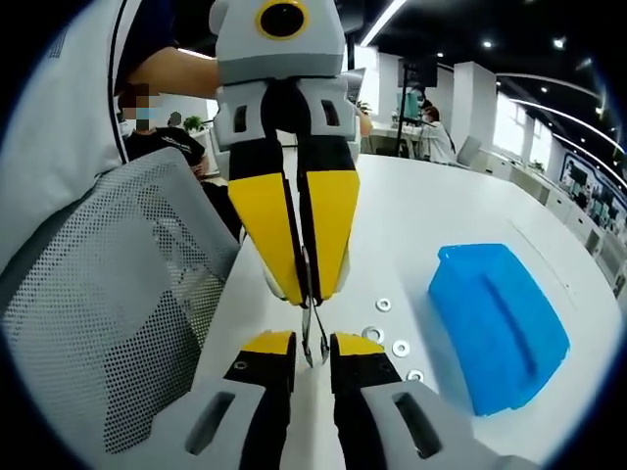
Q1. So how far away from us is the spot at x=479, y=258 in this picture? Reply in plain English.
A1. Estimated at 0.185 m.

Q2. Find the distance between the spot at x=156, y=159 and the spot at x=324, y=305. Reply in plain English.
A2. Estimated: 0.237 m.

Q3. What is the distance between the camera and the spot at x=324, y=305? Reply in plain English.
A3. 0.189 m, roughly.

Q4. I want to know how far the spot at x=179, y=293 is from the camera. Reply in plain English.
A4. 0.182 m or so.

